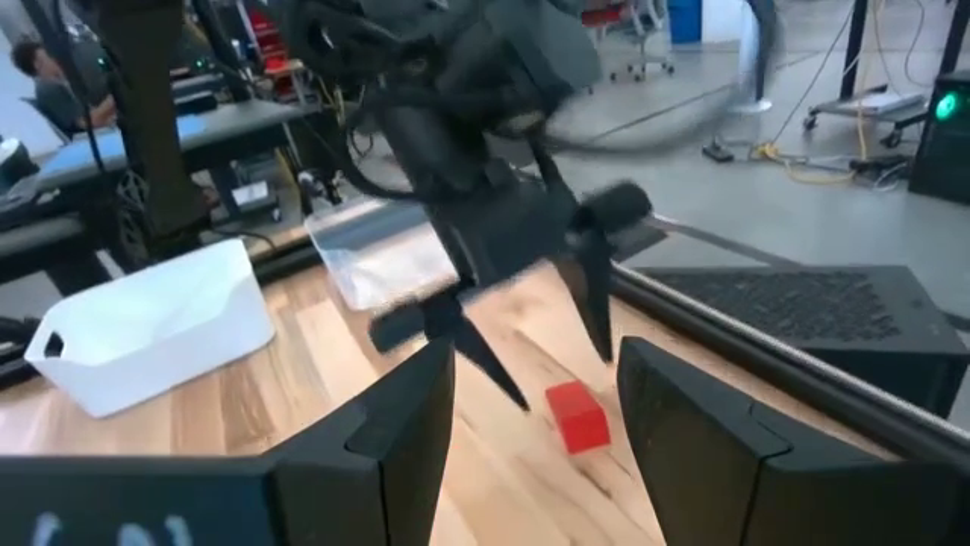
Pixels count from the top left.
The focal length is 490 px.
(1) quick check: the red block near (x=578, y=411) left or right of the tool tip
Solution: right
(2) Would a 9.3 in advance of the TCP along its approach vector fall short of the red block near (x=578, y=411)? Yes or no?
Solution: no
